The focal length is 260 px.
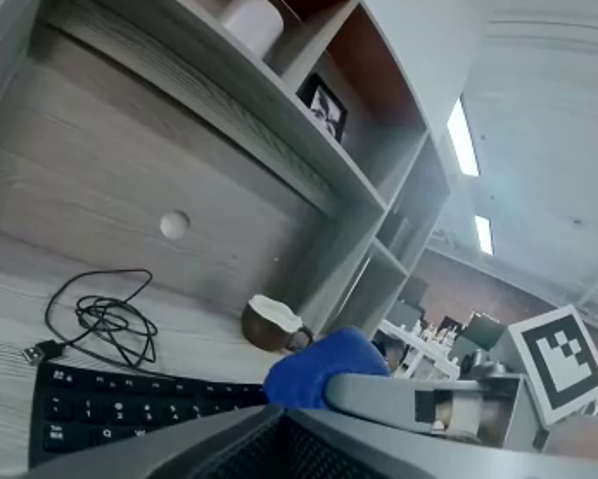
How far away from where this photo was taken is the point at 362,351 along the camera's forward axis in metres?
0.197

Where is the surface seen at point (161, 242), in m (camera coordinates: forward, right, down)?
(0.402, -0.228, 0.001)

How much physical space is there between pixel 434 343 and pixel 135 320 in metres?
2.582

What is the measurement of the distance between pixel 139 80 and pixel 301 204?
0.373 m

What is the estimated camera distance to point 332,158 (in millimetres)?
426

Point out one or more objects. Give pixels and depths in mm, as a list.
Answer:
- keyboard (130,405): 124 mm
- cloth (318,364): 185 mm

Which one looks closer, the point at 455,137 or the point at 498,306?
the point at 455,137

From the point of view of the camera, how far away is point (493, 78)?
69.55 inches

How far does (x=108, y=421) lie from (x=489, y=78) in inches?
110.42

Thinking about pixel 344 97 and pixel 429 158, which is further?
pixel 429 158

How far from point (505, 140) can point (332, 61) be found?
9.004 feet

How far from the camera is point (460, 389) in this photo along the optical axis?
0.130 meters

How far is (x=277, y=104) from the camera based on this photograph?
0.346m

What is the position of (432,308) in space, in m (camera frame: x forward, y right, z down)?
(4.567, 2.573, 1.254)

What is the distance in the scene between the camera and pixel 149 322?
283 millimetres

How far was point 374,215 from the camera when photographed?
1.768 ft

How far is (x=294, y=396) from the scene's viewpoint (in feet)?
0.545

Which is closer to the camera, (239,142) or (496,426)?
(496,426)
